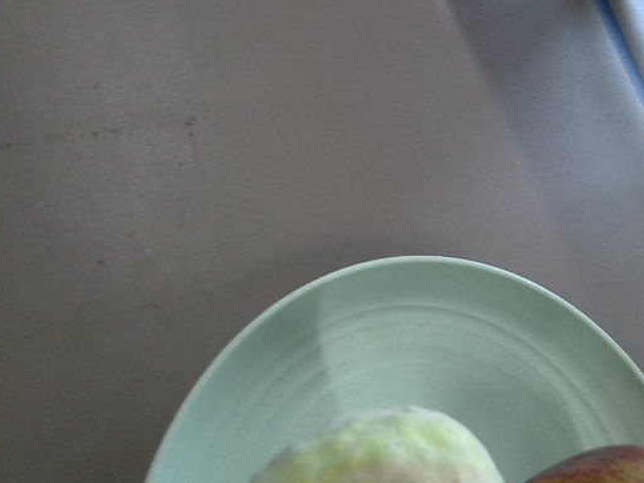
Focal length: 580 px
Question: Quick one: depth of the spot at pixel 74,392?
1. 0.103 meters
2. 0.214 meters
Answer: 2. 0.214 meters

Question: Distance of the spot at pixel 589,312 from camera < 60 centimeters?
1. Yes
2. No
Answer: 1. Yes

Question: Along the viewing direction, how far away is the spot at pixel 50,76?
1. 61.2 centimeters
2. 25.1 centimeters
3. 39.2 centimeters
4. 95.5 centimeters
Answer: 2. 25.1 centimeters

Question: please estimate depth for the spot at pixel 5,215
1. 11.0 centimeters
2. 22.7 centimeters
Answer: 2. 22.7 centimeters

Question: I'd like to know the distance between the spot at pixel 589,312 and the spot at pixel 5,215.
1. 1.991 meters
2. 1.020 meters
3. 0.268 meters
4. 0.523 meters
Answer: 3. 0.268 meters

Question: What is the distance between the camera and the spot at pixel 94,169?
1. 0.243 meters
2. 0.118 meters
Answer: 1. 0.243 meters

